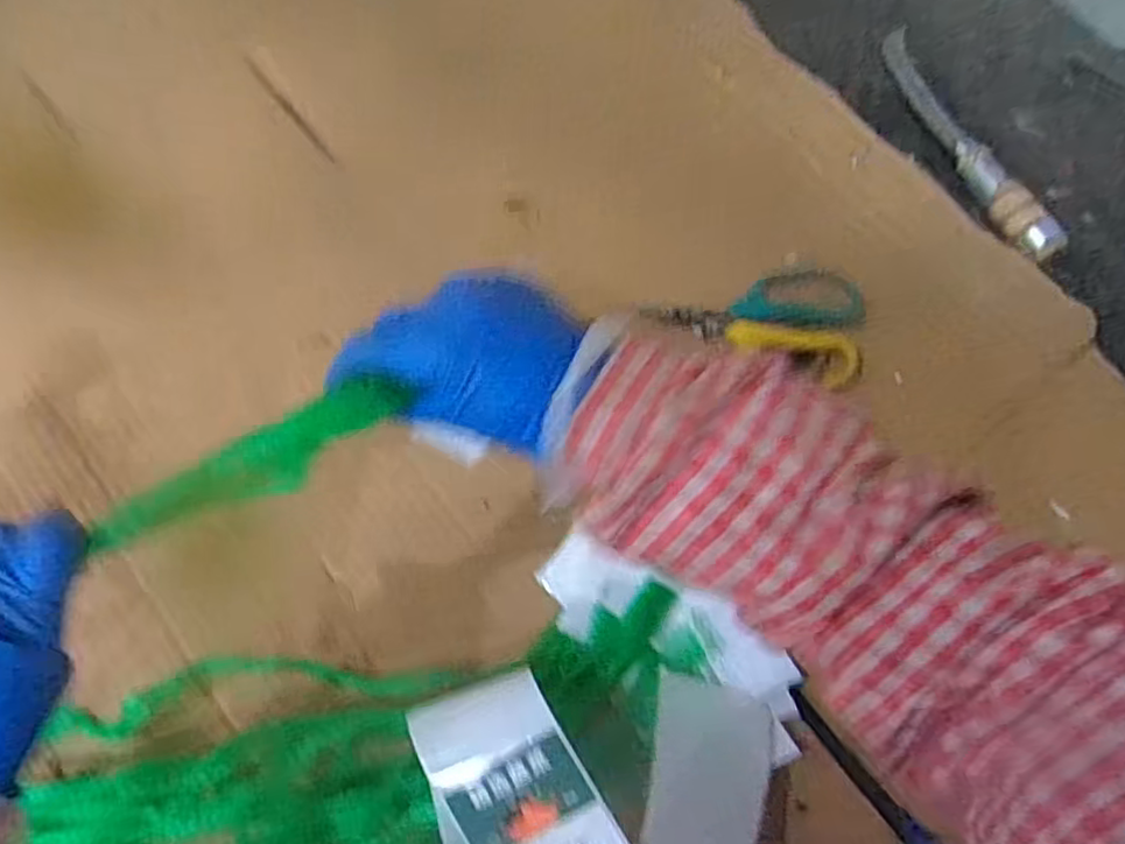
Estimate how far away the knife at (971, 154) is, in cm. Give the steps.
Opposite edges: (882, 43), (1053, 257)
Actual size across the view ≈ 18.8 cm
Size in the image = √((1053 - 882)² + (257 - 43)²) = 274 px
Focal length ≈ 760 px
Distance from the camera = focal length × actual size / size in the image = 760 × 18.8 / 274 = 52.1 cm
